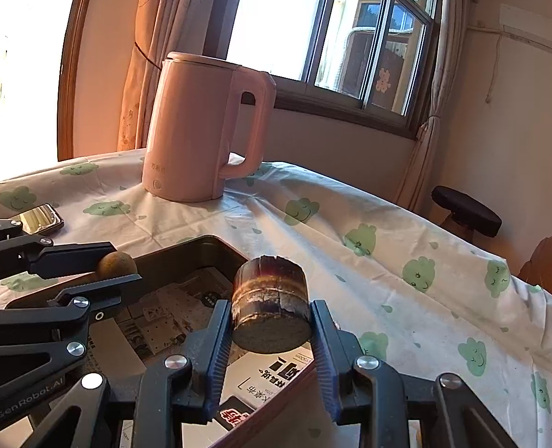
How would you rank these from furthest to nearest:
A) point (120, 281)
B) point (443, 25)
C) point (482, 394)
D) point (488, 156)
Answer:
point (488, 156)
point (443, 25)
point (482, 394)
point (120, 281)

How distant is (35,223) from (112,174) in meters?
0.17

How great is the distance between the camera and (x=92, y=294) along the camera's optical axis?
4.41 inches

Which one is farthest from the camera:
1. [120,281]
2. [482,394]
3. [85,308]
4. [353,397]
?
[482,394]

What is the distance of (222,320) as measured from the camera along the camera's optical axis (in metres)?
0.10

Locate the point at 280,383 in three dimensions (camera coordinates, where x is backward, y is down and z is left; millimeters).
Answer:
(-177, 112, -4)

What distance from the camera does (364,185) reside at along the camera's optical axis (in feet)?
6.42

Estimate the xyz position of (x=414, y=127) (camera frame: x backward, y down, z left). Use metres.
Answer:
(-2.019, -0.795, -1.128)

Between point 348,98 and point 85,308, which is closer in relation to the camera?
point 85,308

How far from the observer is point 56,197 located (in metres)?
0.32

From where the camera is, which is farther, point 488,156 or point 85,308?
point 488,156

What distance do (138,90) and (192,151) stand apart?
0.66 m

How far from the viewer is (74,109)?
77.3 centimetres

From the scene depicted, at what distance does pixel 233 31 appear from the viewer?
1.04 metres

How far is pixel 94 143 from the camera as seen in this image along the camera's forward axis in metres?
0.88

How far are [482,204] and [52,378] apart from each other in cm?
247.9

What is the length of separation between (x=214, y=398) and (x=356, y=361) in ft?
0.14

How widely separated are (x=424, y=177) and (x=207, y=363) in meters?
2.41

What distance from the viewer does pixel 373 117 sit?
171.1 centimetres

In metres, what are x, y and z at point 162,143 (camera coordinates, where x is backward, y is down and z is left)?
(-0.372, -0.117, 0.161)

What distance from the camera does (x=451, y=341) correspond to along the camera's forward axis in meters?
0.25

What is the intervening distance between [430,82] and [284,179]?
213.8 cm
